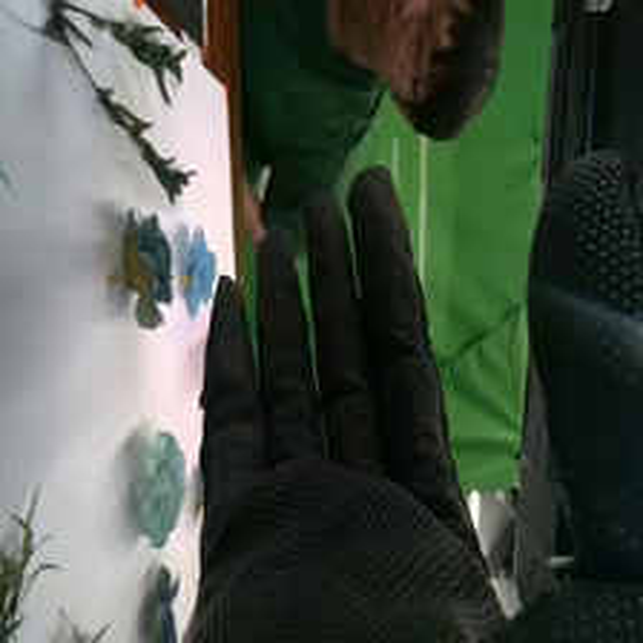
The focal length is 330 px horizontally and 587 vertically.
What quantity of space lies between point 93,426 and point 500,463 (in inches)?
59.82

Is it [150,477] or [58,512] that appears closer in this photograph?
[58,512]

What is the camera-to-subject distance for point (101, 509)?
0.625 feet

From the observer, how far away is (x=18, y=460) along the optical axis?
141 mm

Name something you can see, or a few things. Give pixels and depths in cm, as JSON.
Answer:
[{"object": "pale green flower", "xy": [162, 489], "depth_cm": 21.2}, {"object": "dark flower", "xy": [147, 268], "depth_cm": 20.2}]

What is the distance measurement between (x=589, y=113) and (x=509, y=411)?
1.328 m

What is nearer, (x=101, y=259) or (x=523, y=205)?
(x=101, y=259)

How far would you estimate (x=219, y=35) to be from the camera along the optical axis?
1.264ft

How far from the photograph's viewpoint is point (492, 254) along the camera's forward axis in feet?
4.363

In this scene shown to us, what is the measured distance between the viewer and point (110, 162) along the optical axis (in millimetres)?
199

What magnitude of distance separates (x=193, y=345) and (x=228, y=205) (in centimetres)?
13.8

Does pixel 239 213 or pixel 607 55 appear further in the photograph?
pixel 607 55

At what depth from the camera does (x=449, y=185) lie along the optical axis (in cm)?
132.5

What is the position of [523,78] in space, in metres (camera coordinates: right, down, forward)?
(0.790, -0.537, 1.275)

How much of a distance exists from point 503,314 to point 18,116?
1488 millimetres

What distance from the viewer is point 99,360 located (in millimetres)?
189

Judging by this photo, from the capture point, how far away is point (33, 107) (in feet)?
0.488

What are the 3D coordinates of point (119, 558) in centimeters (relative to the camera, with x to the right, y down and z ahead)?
(-13.1, 8.6, 20.5)
